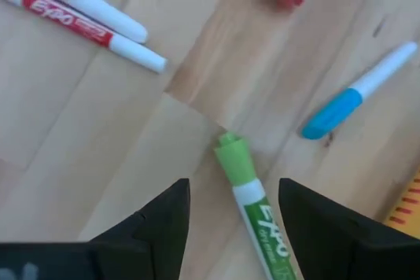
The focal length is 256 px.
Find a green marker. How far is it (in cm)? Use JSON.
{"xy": [250, 197], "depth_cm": 13.9}
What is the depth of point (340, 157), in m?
0.161
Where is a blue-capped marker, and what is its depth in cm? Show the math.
Location: (355, 91)
Endpoints: (304, 138), (416, 44)
Size in pixels = sqrt((416 - 304)**2 + (138 - 44)**2) = 146 px
True size ~ 9.2 cm
Depth = focal length * true size / size in pixels = 256 * 9.2 / 146 = 16.1 cm
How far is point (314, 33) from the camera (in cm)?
15.7
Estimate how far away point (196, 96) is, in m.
0.150
